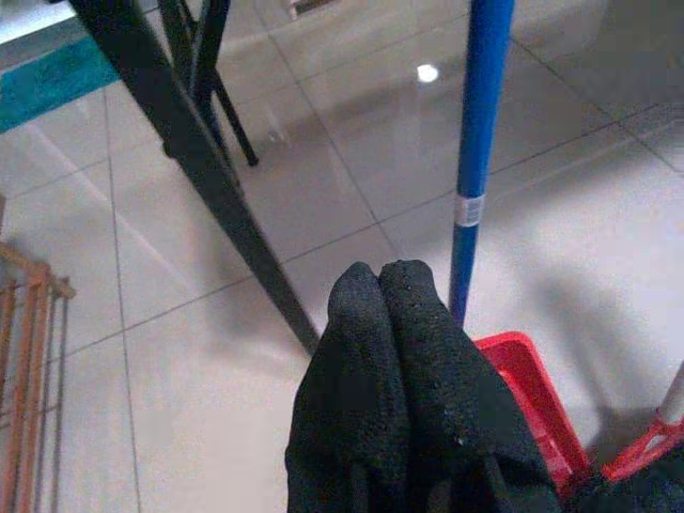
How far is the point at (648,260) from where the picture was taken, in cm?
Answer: 70.0
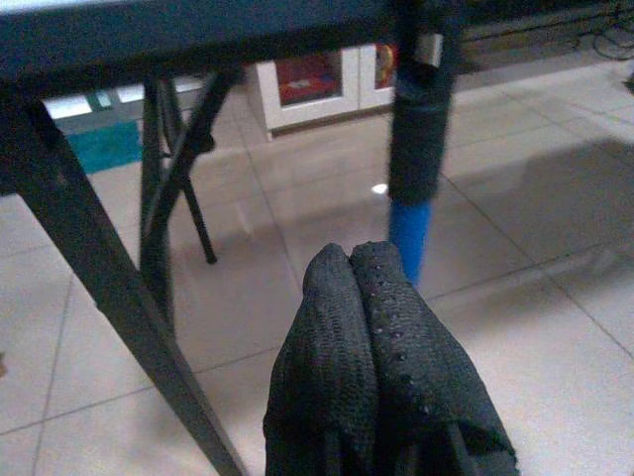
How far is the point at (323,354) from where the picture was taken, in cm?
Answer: 6.2
